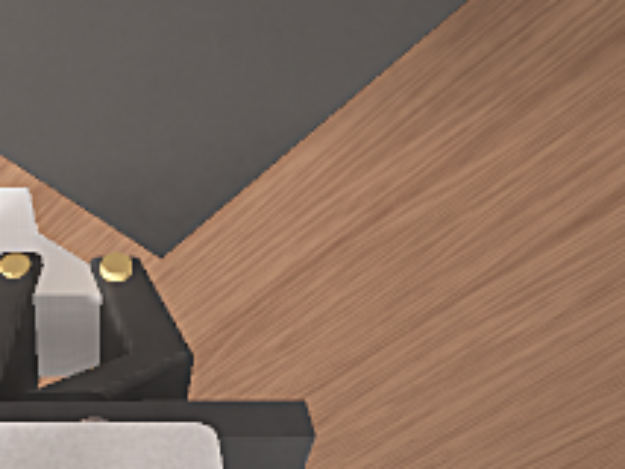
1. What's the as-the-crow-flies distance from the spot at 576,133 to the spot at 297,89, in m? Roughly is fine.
1.08 m.
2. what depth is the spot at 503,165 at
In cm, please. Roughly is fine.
142 cm.
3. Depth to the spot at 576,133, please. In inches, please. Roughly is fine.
56 in.
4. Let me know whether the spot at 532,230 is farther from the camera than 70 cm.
Yes.
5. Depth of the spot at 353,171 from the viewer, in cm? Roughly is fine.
134 cm.
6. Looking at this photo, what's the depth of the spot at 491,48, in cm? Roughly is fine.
125 cm.
